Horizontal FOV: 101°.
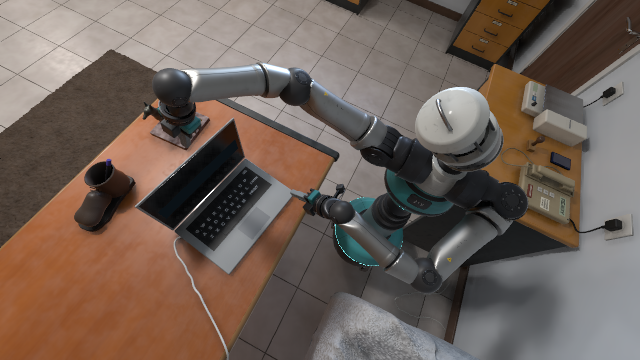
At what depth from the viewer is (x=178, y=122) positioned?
1.811 ft

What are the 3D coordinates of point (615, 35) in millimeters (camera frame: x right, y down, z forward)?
(1565, -765, 1398)

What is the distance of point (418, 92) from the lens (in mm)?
2330

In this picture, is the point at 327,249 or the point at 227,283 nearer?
the point at 227,283

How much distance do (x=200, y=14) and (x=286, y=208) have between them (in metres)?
2.382

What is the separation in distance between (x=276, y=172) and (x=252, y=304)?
471 millimetres

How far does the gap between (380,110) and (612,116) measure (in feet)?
4.360

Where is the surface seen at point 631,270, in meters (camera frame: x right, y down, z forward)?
(0.979, 0.285, 0.830)

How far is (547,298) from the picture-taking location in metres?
1.054

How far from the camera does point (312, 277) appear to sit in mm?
1590

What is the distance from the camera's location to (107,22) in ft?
7.393

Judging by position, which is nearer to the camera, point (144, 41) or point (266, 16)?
point (144, 41)

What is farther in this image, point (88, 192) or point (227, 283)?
point (88, 192)

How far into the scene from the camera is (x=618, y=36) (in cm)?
137.4

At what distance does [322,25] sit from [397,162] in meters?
2.350

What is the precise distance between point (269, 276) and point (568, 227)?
1.164 metres

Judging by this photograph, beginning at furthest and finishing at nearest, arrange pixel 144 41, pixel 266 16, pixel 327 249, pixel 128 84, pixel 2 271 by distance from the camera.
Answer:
pixel 266 16
pixel 144 41
pixel 128 84
pixel 327 249
pixel 2 271

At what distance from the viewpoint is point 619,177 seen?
1.009 metres

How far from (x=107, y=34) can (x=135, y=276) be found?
2.360 metres

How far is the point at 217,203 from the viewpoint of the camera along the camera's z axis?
946 millimetres

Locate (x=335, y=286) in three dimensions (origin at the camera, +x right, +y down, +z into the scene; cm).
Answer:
(9.3, 63.9, 158.3)

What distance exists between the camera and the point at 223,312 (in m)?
0.819

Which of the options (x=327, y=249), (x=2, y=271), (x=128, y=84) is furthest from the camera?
(x=128, y=84)
